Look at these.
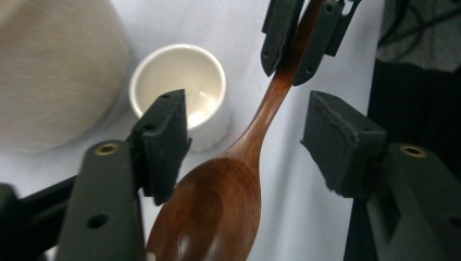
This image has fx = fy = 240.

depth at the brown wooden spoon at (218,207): 98 mm
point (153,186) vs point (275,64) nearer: point (153,186)
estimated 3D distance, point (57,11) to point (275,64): 126 mm
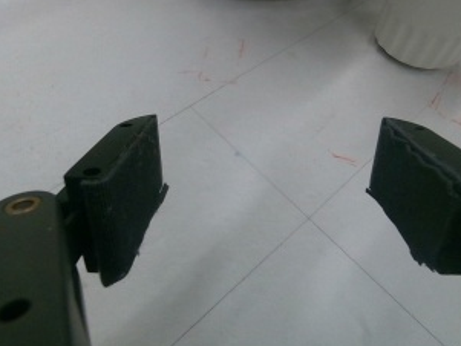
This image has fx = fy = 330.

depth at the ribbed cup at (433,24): 184 mm
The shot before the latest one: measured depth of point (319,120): 98 mm
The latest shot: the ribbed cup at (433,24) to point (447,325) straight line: 159 mm
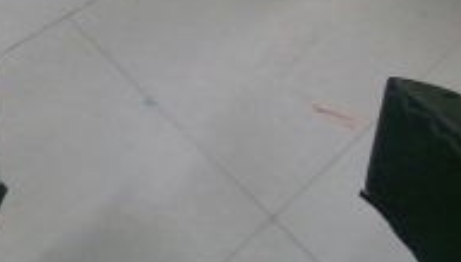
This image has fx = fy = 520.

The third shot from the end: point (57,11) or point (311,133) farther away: point (57,11)
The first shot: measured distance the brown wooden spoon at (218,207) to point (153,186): 30 mm
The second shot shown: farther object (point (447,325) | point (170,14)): point (170,14)
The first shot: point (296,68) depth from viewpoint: 127 mm
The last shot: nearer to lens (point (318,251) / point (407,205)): point (407,205)
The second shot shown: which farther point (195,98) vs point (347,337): point (195,98)
